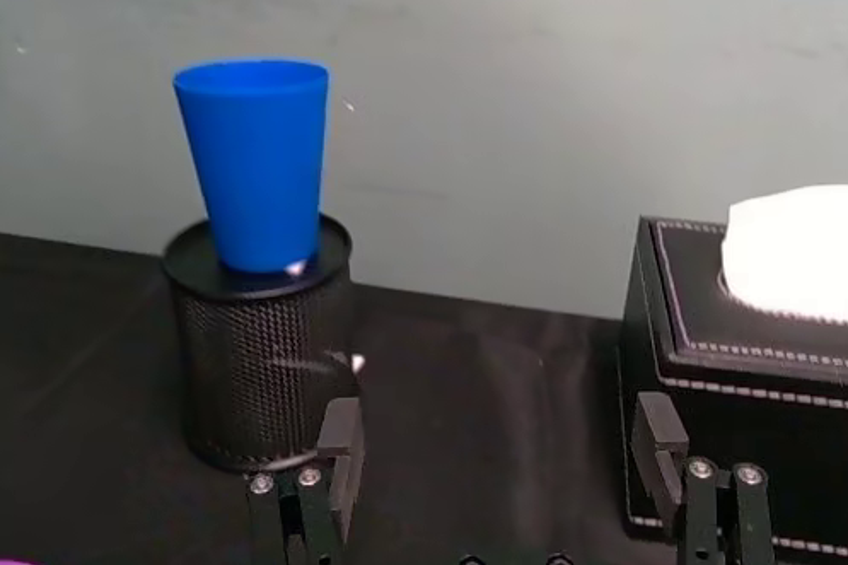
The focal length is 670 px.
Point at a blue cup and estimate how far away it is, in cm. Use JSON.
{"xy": [251, 111], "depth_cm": 25.2}
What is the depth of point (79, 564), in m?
0.262
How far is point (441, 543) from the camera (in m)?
0.276
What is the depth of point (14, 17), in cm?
76.0
